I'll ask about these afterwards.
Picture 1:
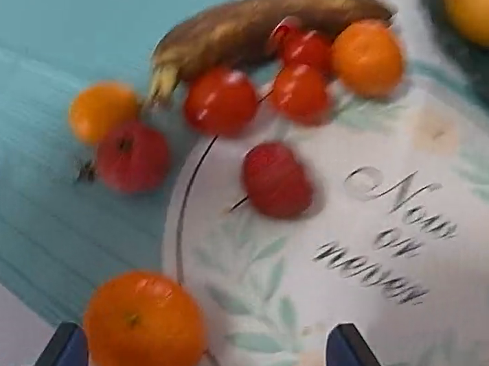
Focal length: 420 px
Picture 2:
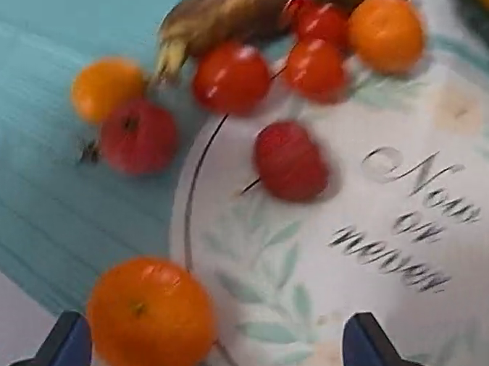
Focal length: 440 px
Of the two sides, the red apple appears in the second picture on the left.
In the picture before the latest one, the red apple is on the left.
